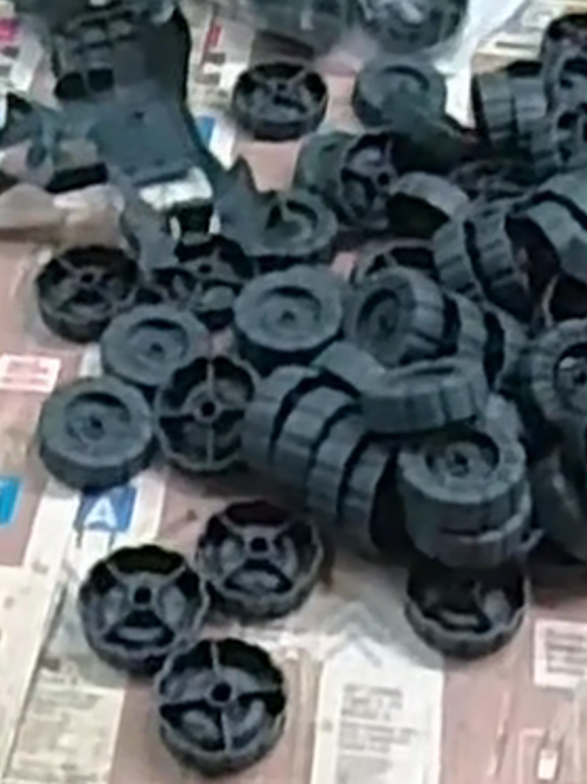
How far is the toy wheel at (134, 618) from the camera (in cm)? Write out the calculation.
Edges: (142, 544), (142, 677)
Real size ≈ 4.1 cm
Apparent size = 677 − 544 = 133 px
Focal length ≈ 1560 px
Distance from the camera = focal length × real size / apparent size = 1560 × 4.1 / 133 = 48.1 cm
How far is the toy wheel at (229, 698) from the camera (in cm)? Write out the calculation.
Edges: (221, 638), (221, 776)
Real size ≈ 4.1 cm
Apparent size = 776 − 638 = 138 px
Distance from the camera = focal length × real size / apparent size = 1560 × 4.1 / 138 = 46.3 cm
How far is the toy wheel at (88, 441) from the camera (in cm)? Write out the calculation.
Edges: (35, 434), (155, 434)
Real size ≈ 4.0 cm
Apparent size = 155 − 35 = 120 px
Distance from the camera = focal length × real size / apparent size = 1560 × 4.0 / 120 = 52.0 cm
